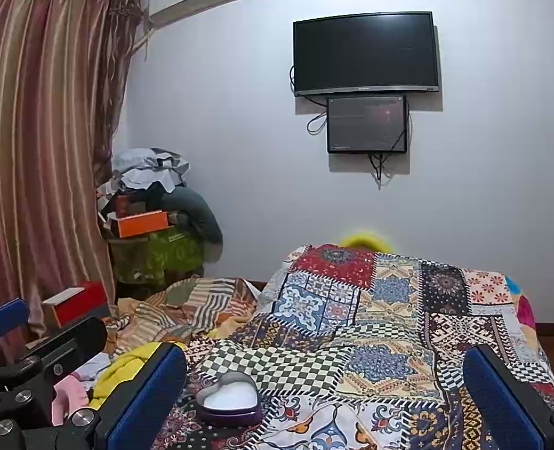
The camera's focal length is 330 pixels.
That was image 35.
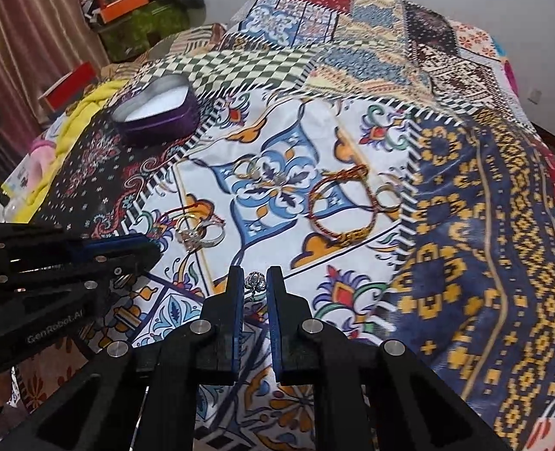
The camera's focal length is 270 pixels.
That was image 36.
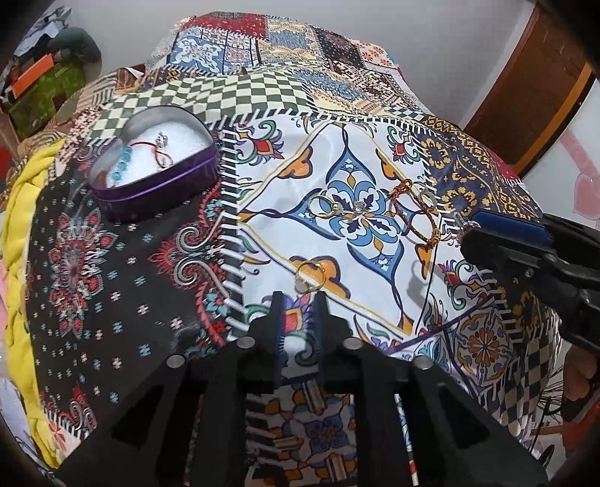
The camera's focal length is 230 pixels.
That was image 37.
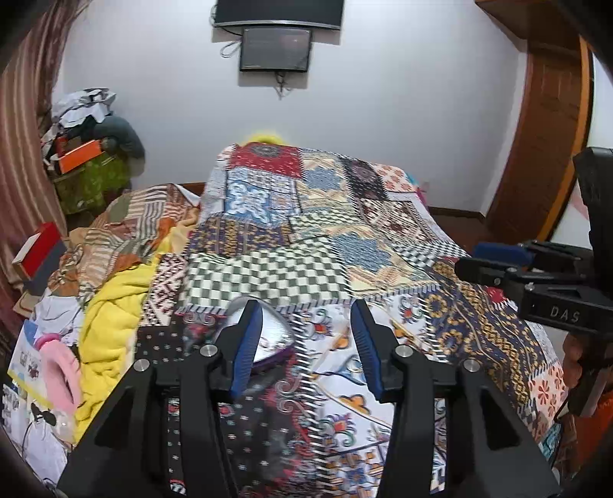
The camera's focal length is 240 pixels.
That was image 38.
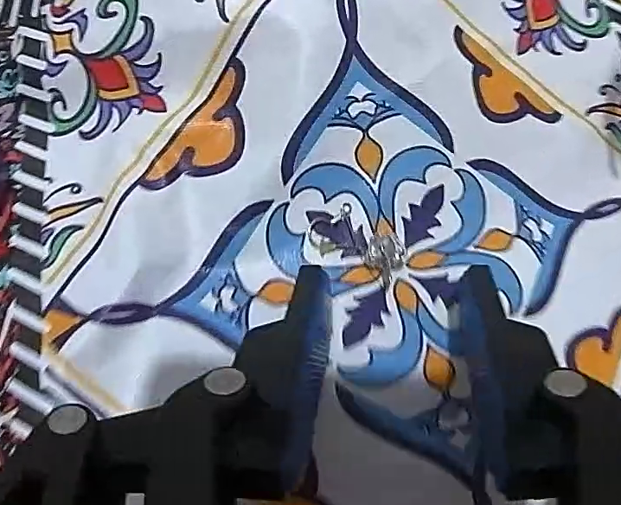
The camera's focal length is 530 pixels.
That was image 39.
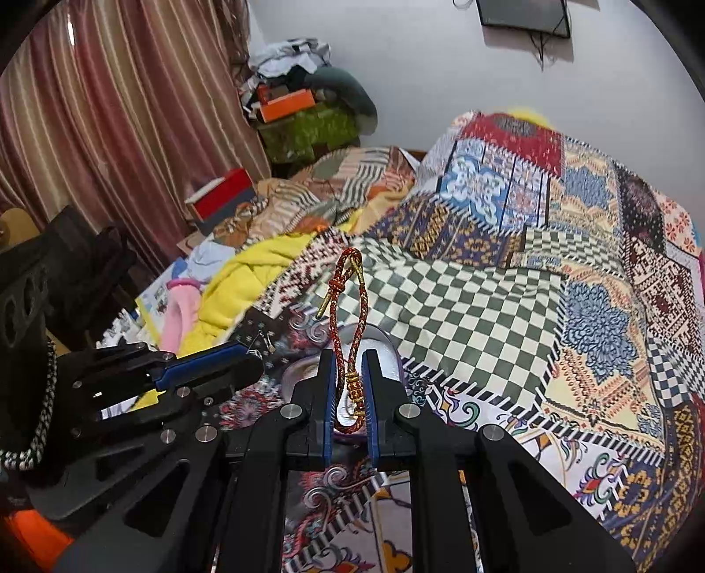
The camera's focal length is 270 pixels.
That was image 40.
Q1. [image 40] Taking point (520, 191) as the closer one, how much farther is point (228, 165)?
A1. 1.06 metres.

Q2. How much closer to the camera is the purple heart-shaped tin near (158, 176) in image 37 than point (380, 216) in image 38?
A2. 0.57 metres.

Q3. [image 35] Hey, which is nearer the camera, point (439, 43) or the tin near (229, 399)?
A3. The tin near (229, 399).

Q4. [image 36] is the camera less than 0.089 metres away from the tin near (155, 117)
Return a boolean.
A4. False

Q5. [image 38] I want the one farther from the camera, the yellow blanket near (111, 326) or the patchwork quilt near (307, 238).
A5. The patchwork quilt.

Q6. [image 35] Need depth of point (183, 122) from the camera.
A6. 2.01 metres.

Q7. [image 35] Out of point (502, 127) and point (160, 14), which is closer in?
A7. Point (502, 127).

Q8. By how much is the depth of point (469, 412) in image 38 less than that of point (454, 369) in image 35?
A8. 0.47 metres.

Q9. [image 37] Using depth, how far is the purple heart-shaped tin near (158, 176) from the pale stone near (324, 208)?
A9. 0.12 metres.

